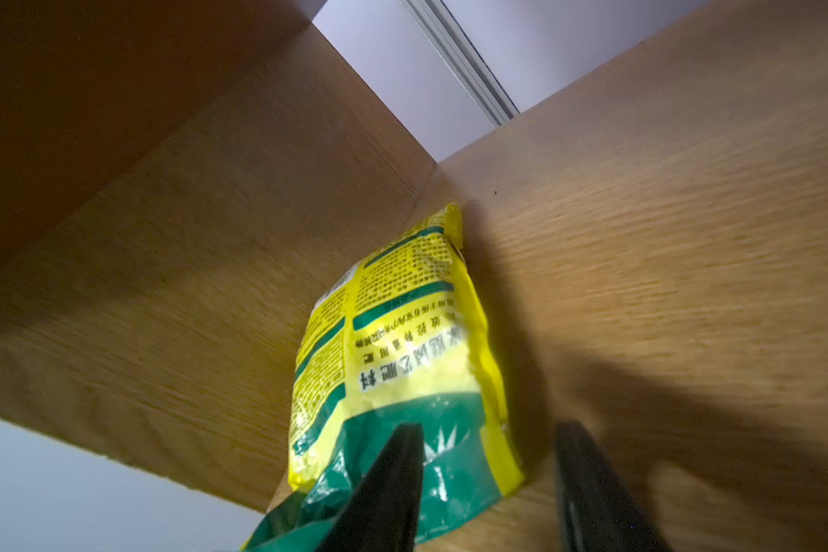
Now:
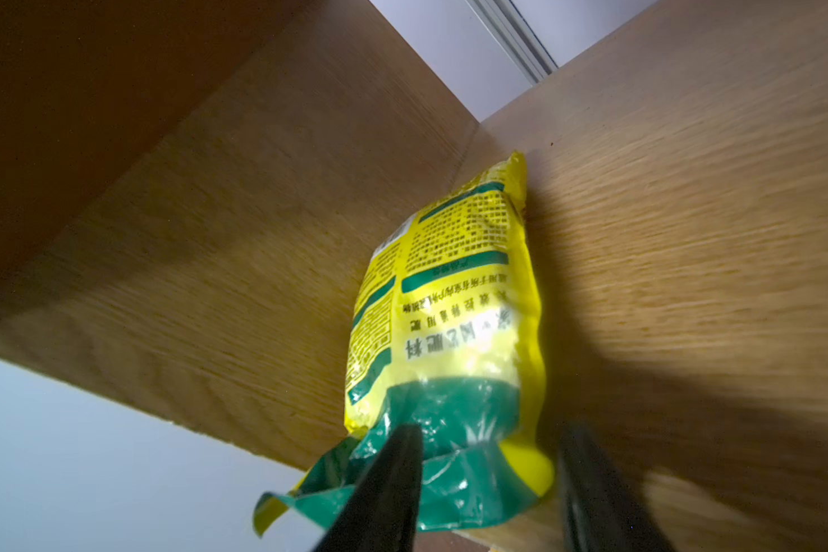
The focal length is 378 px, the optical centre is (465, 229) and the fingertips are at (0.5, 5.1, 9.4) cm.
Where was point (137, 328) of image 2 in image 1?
[76, 361]
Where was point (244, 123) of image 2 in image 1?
[202, 161]
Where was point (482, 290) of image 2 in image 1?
[433, 314]
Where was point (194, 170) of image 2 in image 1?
[148, 206]
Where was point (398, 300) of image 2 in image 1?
[350, 338]
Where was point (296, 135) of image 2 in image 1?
[253, 174]
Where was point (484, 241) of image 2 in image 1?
[431, 274]
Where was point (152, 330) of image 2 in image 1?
[92, 363]
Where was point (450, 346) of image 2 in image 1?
[404, 372]
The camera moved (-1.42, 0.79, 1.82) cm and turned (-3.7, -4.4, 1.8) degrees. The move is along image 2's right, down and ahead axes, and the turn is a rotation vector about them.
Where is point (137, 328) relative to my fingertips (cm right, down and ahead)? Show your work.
In image 1: (76, 361)
Lens distortion: small
Without the rotation = (76, 361) rotated by (3.7, 4.4, -1.8) degrees = (142, 337)
Shift in y = 337 − 328 = 9 px, too small to triangulate
Depth by eye ≈ 14.9 cm
Right of the camera ≈ -13.0 cm
Down from the camera ≈ 3.7 cm
From the fingertips = (right, down, depth) − fingertips = (-13.0, 3.7, 14.9) − (0.5, 5.1, 9.4) = (-13.5, -1.4, 5.5) cm
Between the fingers? no
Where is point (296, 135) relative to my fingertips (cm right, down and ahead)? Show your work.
In image 1: (253, 174)
Lens distortion: small, but non-square pixels can throw off triangulation
Depth by eye ≈ 21.8 cm
Right of the camera ≈ -9.8 cm
Down from the camera ≈ -5.0 cm
From the fingertips = (right, down, depth) − fingertips = (-9.8, -5.0, 21.8) − (0.5, 5.1, 9.4) = (-10.3, -10.1, 12.4) cm
Between the fingers? no
